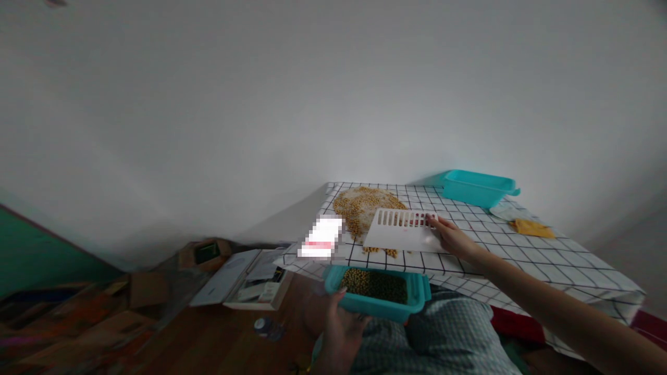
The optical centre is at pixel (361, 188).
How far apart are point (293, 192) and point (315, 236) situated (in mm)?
456

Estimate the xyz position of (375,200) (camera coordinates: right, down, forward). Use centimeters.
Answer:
(4.8, 5.3, 54.8)

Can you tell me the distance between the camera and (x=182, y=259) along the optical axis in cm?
102.5

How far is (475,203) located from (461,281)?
0.30 metres

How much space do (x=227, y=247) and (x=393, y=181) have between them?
1.26 m

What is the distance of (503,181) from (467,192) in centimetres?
11.3

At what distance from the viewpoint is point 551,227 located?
43.9 centimetres

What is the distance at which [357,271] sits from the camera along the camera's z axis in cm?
44.9

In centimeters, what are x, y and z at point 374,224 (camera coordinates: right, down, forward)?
(3.0, 10.7, 37.8)

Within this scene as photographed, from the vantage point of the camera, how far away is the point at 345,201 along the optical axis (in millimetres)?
548

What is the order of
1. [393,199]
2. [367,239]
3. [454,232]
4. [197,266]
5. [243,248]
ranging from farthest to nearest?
[243,248], [197,266], [393,199], [367,239], [454,232]

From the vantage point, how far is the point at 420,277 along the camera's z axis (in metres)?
0.35

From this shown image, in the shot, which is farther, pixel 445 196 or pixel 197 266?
pixel 197 266

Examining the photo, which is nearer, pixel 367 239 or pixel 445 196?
pixel 367 239

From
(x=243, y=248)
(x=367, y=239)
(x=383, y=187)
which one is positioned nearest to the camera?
(x=367, y=239)

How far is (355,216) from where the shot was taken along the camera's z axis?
468 millimetres

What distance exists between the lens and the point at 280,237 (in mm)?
948

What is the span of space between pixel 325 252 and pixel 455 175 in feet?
1.74

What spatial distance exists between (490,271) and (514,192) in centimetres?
34.0

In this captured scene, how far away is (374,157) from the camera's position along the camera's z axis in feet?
2.28

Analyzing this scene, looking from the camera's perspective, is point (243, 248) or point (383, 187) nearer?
point (383, 187)

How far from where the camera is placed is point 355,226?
439mm

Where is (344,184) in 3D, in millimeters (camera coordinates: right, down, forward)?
(-71, -23, 693)
